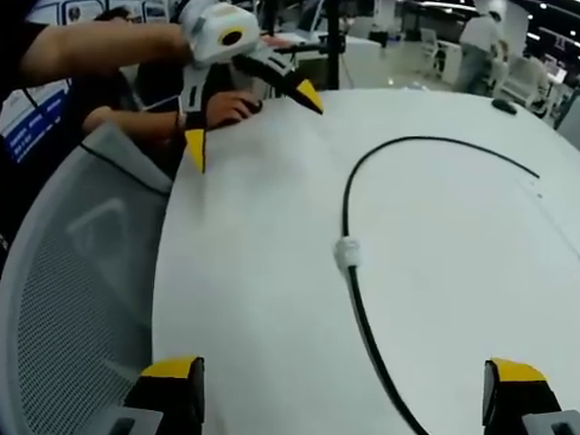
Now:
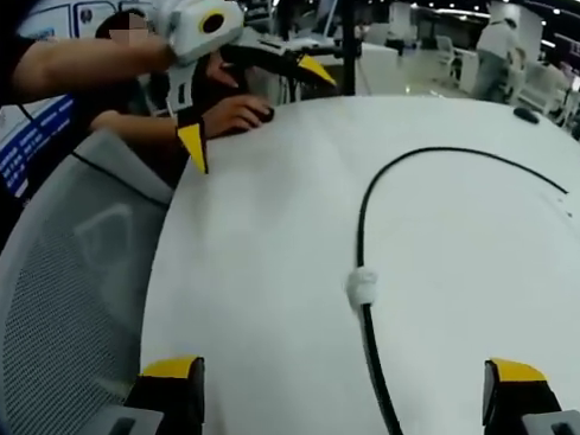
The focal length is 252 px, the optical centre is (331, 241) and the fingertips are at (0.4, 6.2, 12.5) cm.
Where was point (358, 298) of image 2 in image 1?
[345, 261]
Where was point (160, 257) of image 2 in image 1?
[164, 246]
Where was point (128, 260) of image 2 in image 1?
[135, 245]
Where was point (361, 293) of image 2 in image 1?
[348, 258]
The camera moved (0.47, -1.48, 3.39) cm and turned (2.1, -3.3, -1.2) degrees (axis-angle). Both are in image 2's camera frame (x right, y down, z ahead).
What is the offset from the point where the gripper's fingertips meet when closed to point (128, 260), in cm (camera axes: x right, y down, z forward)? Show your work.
In image 1: (135, 245)
Lens distortion: too large to triangulate
Depth by eye ≈ 22.3 cm
Right of the camera ≈ -23.8 cm
Down from the camera ≈ 2.2 cm
Offset = (right, down, depth) - fingertips = (-23.8, 2.2, 22.3) - (0.4, 6.2, 12.5) = (-24.2, -4.0, 9.8) cm
Between the fingers? no
